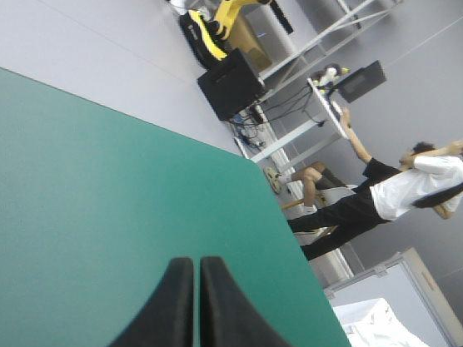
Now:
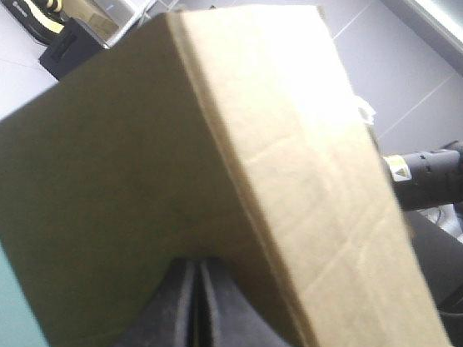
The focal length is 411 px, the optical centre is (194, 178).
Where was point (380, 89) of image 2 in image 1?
out of view
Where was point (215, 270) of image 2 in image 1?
on the gripper
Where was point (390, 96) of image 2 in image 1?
out of view
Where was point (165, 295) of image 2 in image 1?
on the gripper
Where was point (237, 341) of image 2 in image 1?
on the gripper
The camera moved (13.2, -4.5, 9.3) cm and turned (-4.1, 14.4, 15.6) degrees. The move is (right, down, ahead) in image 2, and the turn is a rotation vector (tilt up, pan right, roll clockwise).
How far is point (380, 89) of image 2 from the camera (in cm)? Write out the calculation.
In image 1: out of view, so can't triangulate
Depth by eye ≈ 149.2 cm
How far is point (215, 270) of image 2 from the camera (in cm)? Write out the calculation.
In image 1: it moves with the camera, so can't triangulate
Depth by eye ≈ 10.5 cm
